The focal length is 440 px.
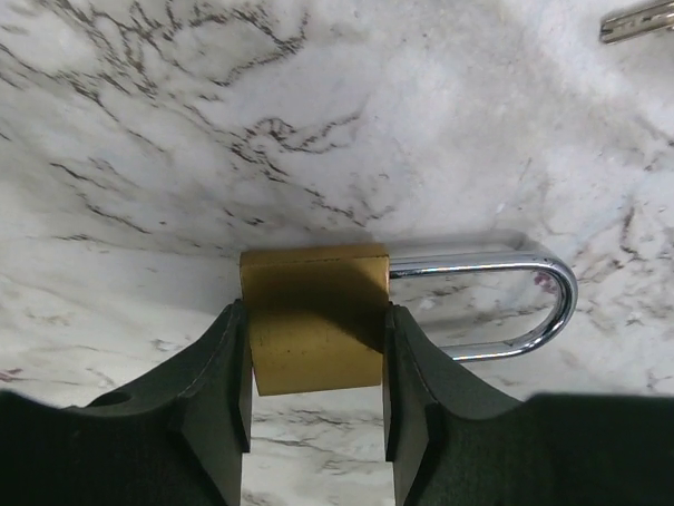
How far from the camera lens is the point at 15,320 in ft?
0.46

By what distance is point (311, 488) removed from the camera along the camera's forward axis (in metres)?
0.23

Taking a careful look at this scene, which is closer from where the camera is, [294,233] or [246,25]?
[246,25]

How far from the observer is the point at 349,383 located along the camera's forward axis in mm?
158

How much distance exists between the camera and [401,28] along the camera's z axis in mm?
108

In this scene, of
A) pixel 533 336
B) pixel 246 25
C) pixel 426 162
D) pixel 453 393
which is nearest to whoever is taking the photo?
pixel 453 393

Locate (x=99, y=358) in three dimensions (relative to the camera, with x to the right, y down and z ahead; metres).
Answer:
(-0.084, 0.037, 0.154)

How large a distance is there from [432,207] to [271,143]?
0.180 ft

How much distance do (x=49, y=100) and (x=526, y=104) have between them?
125 millimetres

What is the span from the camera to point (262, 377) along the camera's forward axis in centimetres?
8.6

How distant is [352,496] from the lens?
0.24 meters

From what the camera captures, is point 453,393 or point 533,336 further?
point 533,336

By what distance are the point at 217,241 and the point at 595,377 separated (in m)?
0.19

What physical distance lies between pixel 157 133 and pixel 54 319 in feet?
0.25

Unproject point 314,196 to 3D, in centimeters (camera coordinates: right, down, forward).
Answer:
(-0.7, -1.7, 13.1)

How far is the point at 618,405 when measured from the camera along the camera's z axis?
0.113 ft

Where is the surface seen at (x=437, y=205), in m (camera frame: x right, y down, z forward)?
(0.032, -0.015, 0.140)

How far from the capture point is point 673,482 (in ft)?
0.10

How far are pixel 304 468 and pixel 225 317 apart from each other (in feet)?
0.43

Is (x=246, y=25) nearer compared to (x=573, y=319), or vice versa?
(x=246, y=25)

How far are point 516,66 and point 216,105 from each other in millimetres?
81

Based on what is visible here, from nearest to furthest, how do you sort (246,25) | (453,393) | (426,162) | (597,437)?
(597,437) < (453,393) < (246,25) < (426,162)

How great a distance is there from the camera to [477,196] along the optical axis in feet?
0.46
